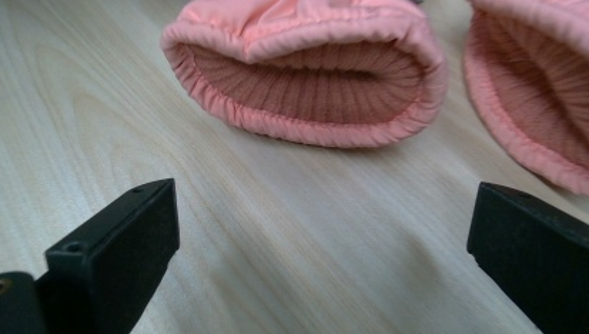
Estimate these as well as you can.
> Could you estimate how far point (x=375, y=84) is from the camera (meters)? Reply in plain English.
The distance between the lens and point (x=375, y=84) is 0.109 metres.
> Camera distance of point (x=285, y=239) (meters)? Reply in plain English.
Point (x=285, y=239) has a depth from the camera of 0.118 metres.
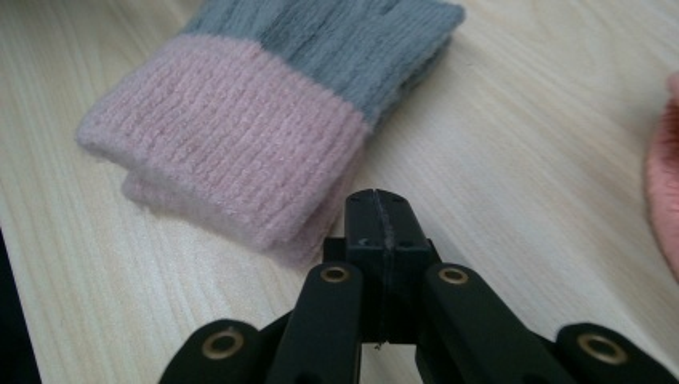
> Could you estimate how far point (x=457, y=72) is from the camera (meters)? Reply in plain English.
The distance between the lens and point (x=457, y=72) is 0.145 metres.
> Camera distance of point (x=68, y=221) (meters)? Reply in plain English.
Point (x=68, y=221) has a depth from the camera of 0.142 metres.
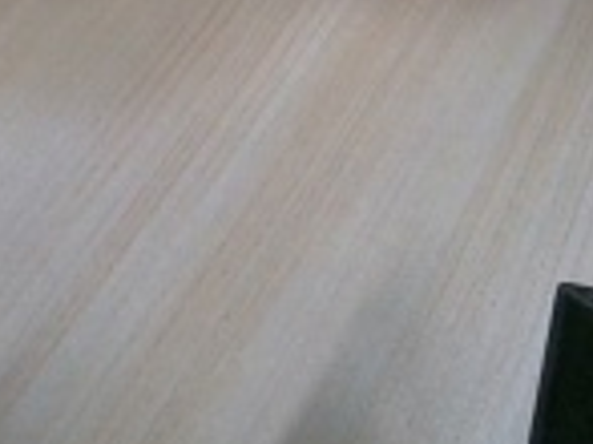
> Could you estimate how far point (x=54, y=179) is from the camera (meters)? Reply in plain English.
The distance between the lens and point (x=54, y=179) is 0.131 metres.
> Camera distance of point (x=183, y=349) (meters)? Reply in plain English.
Point (x=183, y=349) has a depth from the camera of 0.124 metres.
